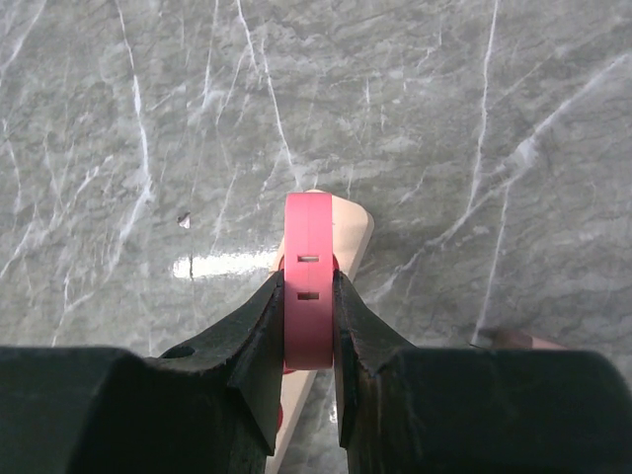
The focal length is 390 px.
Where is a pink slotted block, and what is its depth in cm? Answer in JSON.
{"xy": [308, 237], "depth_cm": 13.2}
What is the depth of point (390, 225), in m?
0.250
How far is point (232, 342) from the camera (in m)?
0.084
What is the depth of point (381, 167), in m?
0.255
